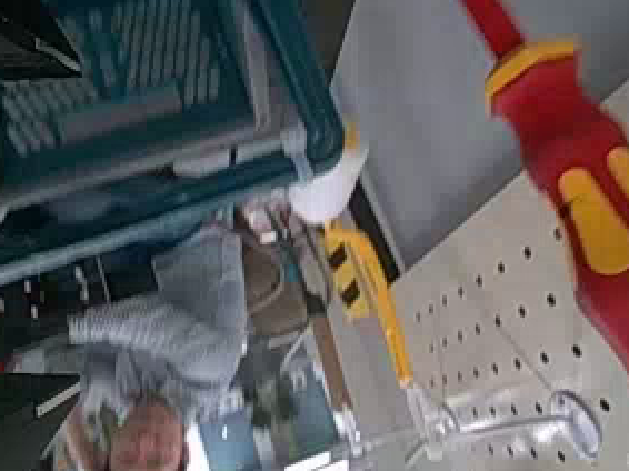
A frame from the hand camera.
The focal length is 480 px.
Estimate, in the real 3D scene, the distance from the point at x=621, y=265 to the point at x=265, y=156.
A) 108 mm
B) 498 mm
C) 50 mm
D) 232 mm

A

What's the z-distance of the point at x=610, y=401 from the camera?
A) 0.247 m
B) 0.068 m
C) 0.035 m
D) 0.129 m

A

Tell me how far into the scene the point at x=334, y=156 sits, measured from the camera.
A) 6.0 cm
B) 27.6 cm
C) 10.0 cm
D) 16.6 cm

D

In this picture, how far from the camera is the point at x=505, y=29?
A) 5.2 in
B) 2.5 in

A

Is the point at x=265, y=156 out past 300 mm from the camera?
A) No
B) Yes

A

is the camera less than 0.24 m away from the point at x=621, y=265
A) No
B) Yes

B

